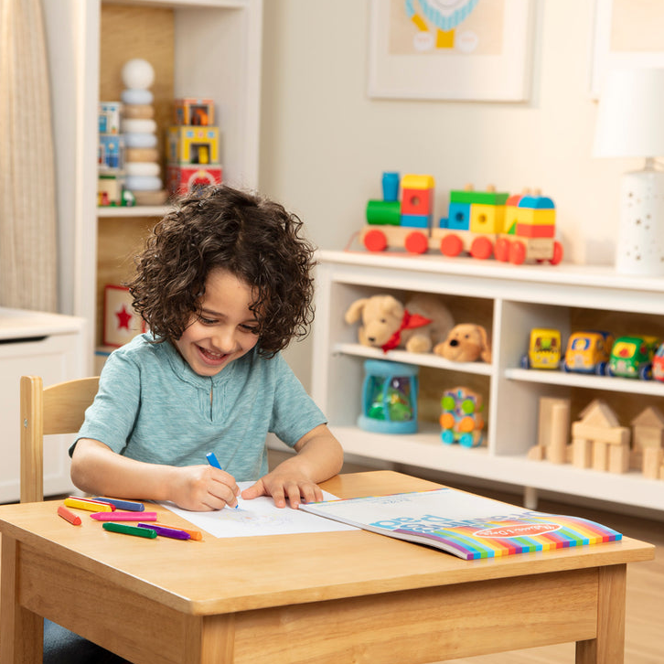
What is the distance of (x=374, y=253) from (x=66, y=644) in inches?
128

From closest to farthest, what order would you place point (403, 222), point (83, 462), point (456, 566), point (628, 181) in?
point (456, 566) → point (83, 462) → point (628, 181) → point (403, 222)

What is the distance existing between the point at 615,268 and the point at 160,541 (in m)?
3.75

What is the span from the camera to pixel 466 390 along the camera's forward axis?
19.7 feet

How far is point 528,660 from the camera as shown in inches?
155

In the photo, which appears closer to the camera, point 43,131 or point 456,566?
point 456,566

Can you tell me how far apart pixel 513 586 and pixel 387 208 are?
4.34 m

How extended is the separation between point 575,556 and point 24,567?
0.55 meters

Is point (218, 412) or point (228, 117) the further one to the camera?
point (228, 117)

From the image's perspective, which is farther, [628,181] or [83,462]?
[628,181]

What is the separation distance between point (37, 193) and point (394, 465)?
5.02ft

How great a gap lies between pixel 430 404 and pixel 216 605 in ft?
16.2

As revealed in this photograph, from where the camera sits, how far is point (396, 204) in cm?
628

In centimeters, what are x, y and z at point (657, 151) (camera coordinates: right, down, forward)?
(78, -44, 506)

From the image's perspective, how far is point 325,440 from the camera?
2.83 metres

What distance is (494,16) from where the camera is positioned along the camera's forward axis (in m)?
6.08

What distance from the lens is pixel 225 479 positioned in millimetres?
2261

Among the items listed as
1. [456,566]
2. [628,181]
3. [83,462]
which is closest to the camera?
[456,566]

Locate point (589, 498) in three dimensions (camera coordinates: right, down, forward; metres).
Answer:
(0.74, 0.48, 6.03)

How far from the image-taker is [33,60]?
5872 mm

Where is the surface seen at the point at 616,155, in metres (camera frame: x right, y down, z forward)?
(0.70, -0.43, 5.13)

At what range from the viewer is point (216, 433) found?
8.99 feet

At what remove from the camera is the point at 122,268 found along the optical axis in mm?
6832
